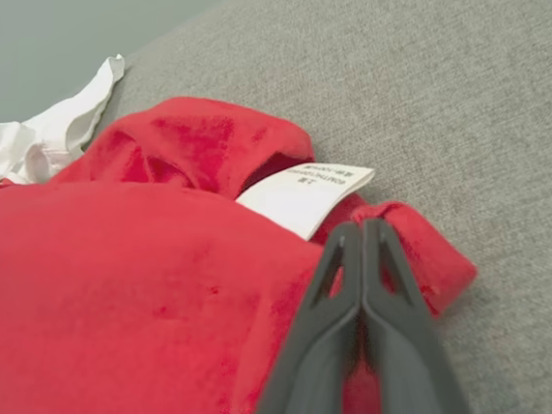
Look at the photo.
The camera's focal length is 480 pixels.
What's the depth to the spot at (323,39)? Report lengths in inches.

8.6 in.

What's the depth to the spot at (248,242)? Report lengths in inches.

5.0 in.

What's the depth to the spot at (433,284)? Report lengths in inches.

4.2 in.

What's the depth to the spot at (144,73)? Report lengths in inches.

12.7 in.

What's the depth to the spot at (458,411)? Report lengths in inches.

2.3 in.

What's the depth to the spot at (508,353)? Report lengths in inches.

4.0 in.

